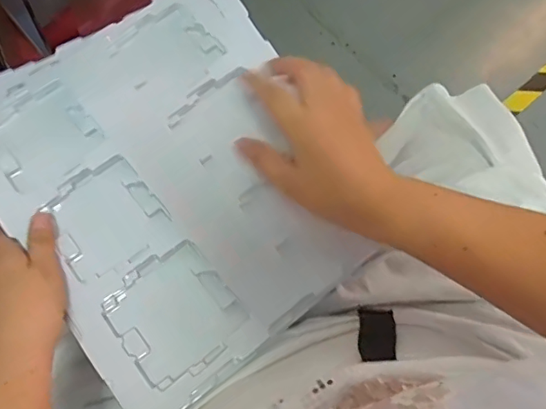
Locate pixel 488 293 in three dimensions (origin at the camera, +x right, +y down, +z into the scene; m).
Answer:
(0.140, 0.059, 0.356)

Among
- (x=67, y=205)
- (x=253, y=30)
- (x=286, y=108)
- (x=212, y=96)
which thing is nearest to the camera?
(x=286, y=108)

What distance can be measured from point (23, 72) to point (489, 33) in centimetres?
116.1

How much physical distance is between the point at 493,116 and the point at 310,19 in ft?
2.367

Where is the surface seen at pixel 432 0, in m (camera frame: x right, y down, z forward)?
(0.384, -0.505, 1.284)

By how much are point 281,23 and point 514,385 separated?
1.127 meters

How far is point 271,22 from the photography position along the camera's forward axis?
122.2 cm

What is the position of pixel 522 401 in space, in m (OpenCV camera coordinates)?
(0.095, 0.077, 0.213)

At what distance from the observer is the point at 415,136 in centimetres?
61.2

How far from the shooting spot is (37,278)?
33.1 cm

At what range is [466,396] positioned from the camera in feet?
0.750

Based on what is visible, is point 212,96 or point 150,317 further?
point 212,96

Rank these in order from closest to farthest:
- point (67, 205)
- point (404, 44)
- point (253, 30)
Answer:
point (67, 205), point (253, 30), point (404, 44)

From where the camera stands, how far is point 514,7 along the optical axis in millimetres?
1304

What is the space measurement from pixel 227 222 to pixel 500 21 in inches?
45.42

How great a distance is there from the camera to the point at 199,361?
0.371 metres

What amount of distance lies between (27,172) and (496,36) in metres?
1.212

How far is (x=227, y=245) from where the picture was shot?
40.2cm

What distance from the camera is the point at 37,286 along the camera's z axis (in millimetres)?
327

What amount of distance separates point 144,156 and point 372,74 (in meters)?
0.885

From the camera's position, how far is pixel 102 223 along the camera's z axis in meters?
0.404

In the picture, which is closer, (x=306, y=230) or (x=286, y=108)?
(x=286, y=108)

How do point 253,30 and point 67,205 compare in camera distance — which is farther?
point 253,30
